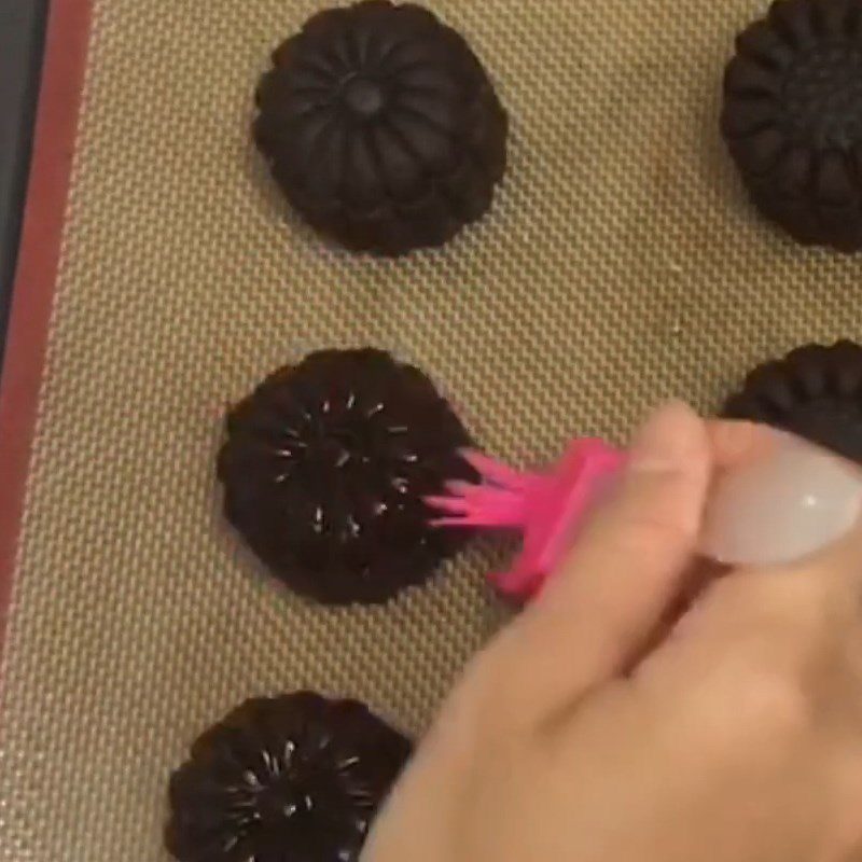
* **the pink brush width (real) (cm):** 3
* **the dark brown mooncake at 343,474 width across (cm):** 5
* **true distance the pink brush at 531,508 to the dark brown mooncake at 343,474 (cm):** 4
